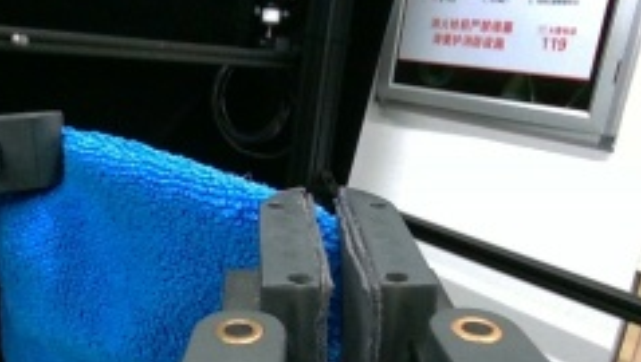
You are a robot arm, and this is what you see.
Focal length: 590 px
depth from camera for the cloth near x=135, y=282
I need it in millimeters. 159 mm
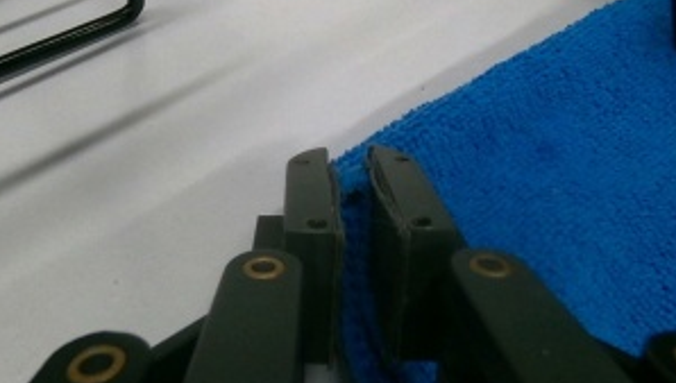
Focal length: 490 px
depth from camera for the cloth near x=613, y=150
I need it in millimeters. 115 mm
